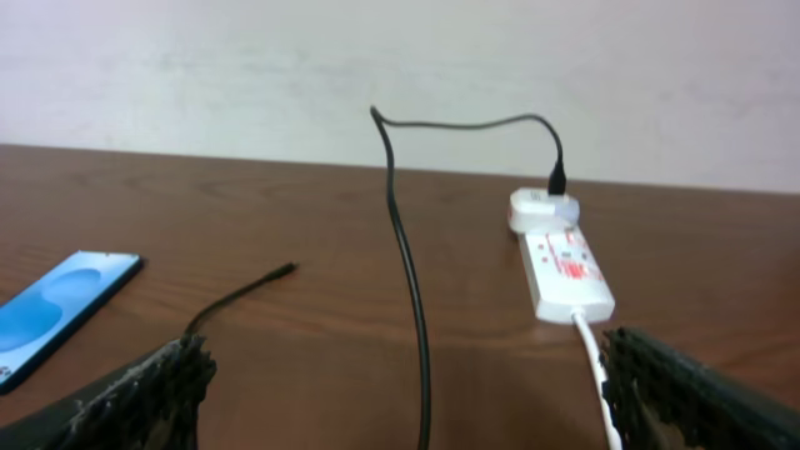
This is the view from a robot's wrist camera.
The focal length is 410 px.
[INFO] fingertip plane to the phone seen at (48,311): 0.20 m
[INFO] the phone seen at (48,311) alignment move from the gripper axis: 0.29 m left; 0.13 m down
